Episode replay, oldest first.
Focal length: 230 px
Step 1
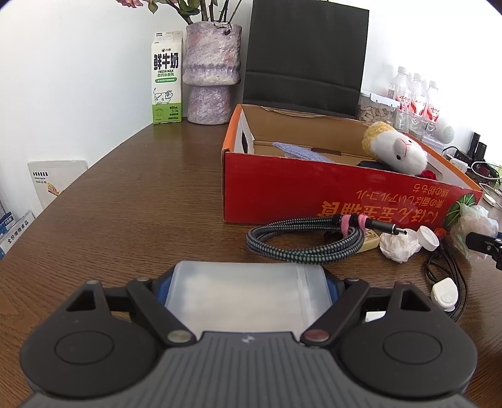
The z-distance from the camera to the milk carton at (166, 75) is 453 millimetres.
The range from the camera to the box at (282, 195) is 201 millimetres.
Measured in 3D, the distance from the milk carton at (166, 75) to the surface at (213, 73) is 121 millimetres.
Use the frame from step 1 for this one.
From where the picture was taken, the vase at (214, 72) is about 427 millimetres away.
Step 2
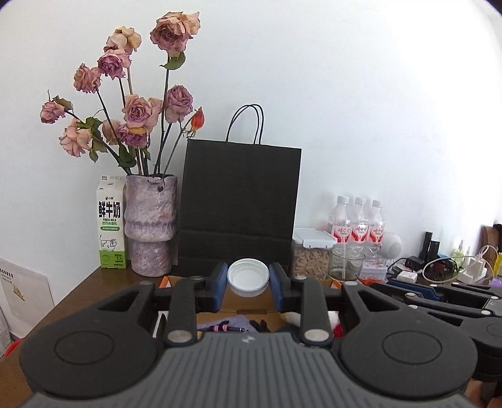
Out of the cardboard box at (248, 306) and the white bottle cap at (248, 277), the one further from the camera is the cardboard box.
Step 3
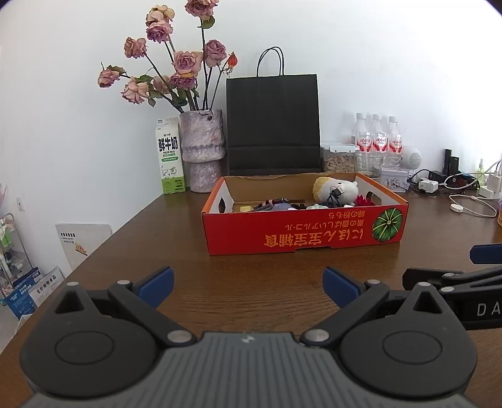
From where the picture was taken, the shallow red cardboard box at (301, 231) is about 333 millimetres away.
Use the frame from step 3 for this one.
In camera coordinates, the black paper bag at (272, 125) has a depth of 605 millimetres.
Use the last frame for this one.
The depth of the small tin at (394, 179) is 590 millimetres.
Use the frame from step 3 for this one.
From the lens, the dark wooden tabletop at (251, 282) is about 291 millimetres away.
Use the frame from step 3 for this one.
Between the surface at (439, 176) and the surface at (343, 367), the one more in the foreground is the surface at (343, 367).
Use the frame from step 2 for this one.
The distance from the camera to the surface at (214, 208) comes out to 507 millimetres.
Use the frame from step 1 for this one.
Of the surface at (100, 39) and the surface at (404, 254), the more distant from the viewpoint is the surface at (100, 39).
